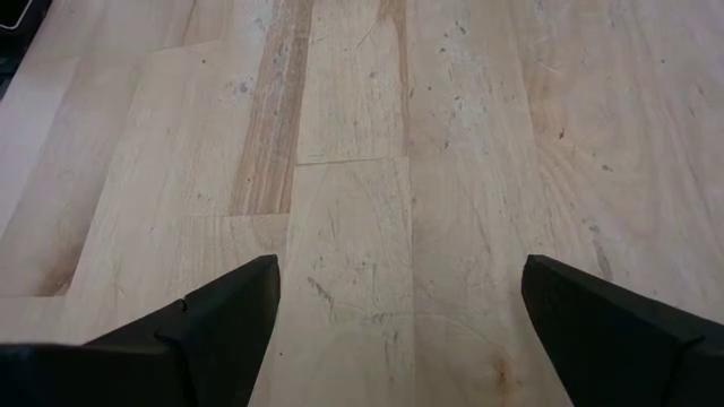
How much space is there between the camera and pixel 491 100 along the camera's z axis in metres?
0.14

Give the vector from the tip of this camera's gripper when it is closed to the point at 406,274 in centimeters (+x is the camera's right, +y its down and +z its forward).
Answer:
(0.4, 0.5, 1.4)

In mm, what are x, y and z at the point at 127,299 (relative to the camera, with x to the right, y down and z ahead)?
(-91, 36, 139)

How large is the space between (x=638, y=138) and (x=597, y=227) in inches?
1.48

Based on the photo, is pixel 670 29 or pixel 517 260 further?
pixel 670 29

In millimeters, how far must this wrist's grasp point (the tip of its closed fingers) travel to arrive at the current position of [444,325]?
25

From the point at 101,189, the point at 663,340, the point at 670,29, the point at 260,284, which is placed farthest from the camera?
the point at 101,189

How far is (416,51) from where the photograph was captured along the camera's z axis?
0.16 m

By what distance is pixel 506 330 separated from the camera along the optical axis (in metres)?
0.11

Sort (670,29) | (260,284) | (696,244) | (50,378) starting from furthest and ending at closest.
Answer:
(670,29), (696,244), (260,284), (50,378)

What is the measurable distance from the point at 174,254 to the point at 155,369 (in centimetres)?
10.1

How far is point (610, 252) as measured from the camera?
11.3 cm

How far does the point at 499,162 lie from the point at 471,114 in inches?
0.92

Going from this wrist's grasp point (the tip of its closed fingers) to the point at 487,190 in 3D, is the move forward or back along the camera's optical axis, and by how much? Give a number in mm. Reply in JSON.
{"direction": "forward", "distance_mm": 20}

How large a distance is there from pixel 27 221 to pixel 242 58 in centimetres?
12.4

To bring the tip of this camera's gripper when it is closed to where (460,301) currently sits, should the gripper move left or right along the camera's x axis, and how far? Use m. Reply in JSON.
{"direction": "right", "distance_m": 0.020}

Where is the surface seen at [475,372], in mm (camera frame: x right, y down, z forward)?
(33, 49, 107)

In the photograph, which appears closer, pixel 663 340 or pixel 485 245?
pixel 663 340

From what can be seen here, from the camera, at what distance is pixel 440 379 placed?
4.27 inches

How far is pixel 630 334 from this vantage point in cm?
6.7

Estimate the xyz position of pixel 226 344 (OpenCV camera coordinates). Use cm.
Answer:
(-2.8, 2.8, 7.4)

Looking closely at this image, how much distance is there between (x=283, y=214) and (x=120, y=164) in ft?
0.29

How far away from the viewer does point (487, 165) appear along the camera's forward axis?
133 millimetres

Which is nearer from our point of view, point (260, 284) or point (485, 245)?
point (260, 284)

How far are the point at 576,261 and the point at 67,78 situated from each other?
263mm

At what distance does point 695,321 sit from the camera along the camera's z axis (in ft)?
0.21

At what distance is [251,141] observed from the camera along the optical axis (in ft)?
0.52
